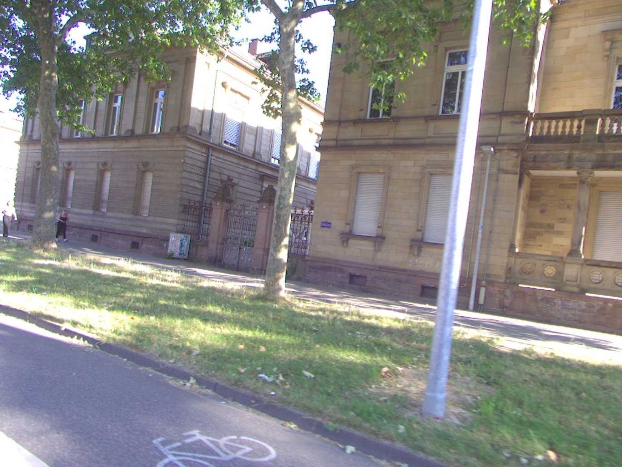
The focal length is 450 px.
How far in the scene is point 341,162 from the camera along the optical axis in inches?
625

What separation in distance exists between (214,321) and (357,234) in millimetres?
8876

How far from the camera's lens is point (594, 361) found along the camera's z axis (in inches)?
270

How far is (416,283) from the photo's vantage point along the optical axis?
13.8 m

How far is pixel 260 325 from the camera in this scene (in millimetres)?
7184

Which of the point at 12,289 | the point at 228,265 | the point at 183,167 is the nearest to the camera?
the point at 12,289

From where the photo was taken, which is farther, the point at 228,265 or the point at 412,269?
the point at 228,265

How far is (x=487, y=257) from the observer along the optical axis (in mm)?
12646

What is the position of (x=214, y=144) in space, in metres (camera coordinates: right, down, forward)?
(-4.49, -3.96, 21.58)

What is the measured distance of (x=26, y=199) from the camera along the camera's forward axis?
94.3ft

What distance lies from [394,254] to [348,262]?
170cm

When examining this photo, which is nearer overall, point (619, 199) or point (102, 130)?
point (619, 199)

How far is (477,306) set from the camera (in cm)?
1252

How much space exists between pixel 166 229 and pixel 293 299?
1203cm

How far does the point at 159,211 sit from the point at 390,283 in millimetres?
12094

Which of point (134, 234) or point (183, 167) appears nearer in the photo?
point (183, 167)

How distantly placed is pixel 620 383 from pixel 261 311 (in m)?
5.83

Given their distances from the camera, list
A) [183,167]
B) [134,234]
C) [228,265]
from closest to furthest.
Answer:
[228,265]
[183,167]
[134,234]

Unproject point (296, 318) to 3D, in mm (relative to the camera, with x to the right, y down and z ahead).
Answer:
(-262, 1504, 8228)

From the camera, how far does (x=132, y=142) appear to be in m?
22.9

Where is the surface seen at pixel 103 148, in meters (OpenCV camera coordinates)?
(-10.74, -4.22, 24.30)

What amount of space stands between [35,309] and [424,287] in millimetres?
10247

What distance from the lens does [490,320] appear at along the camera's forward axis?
10.9m
